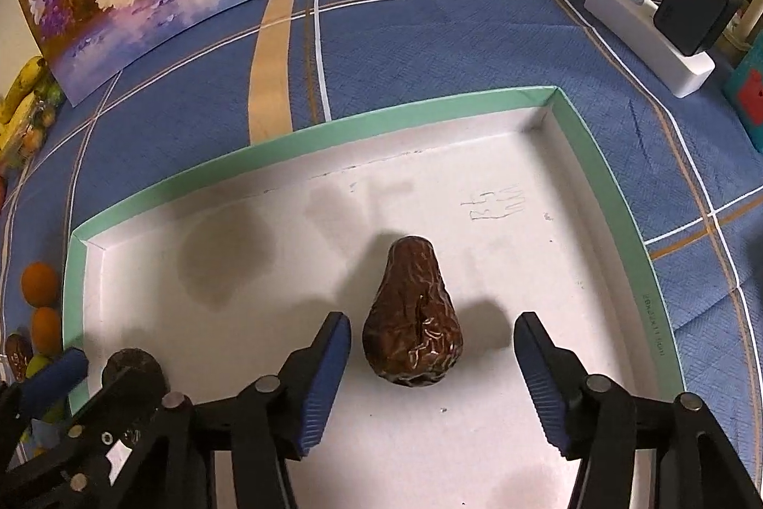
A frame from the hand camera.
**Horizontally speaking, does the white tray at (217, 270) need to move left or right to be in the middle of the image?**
right

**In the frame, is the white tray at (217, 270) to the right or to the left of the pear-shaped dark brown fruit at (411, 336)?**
left

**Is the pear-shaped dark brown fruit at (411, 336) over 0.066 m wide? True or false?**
False

